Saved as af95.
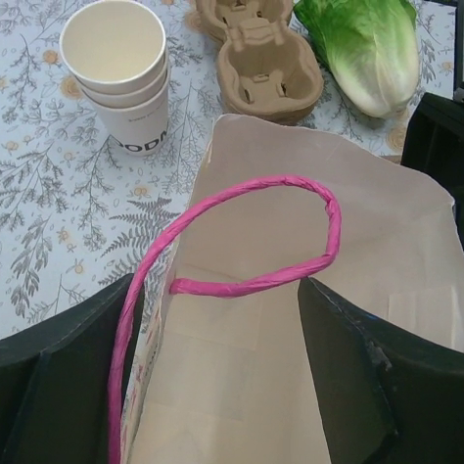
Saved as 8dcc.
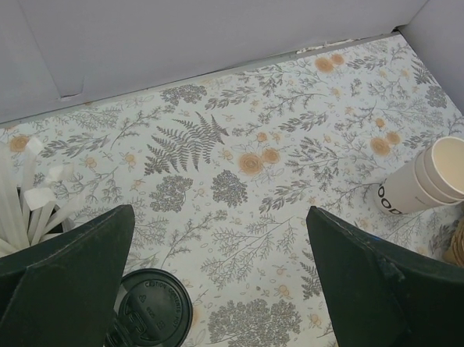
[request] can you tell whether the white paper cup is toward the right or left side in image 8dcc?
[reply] Right.
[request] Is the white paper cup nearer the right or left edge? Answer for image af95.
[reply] Left.
